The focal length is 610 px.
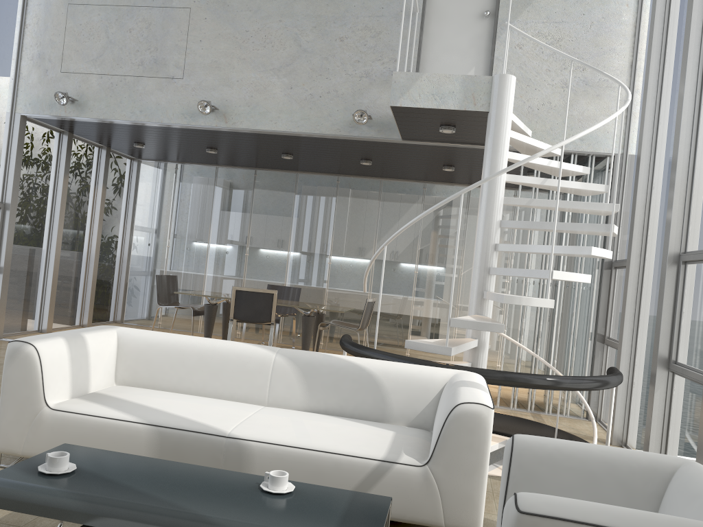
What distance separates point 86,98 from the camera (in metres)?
7.09

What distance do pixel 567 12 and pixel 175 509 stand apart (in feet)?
19.9

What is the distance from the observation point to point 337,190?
30.7 ft

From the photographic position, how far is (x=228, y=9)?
269 inches

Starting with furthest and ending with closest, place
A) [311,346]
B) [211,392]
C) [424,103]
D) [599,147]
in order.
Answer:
[311,346] → [599,147] → [424,103] → [211,392]

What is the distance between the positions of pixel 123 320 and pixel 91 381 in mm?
6660

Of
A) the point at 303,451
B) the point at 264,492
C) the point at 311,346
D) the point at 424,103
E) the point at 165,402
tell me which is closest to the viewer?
the point at 264,492

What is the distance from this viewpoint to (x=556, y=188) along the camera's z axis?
5.24 meters

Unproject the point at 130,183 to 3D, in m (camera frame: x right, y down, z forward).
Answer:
(-3.60, -1.31, 9.93)

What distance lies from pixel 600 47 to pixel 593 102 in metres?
0.57

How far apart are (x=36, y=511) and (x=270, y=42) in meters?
5.70

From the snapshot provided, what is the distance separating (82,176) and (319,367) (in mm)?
6448

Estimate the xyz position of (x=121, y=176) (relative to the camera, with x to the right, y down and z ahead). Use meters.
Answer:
(-3.66, -1.40, 9.72)

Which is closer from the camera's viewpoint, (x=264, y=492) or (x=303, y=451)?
(x=264, y=492)

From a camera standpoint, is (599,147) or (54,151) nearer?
(599,147)

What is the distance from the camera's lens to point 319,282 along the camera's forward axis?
9.38 meters

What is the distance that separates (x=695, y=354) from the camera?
3.95 m

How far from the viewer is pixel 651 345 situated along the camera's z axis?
15.7 feet

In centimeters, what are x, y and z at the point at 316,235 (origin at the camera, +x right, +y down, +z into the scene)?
(-54, -44, 942)

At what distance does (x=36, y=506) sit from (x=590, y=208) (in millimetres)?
4289

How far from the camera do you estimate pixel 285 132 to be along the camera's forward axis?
669 cm

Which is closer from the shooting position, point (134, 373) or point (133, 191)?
point (134, 373)

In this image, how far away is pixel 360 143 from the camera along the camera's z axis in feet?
22.6
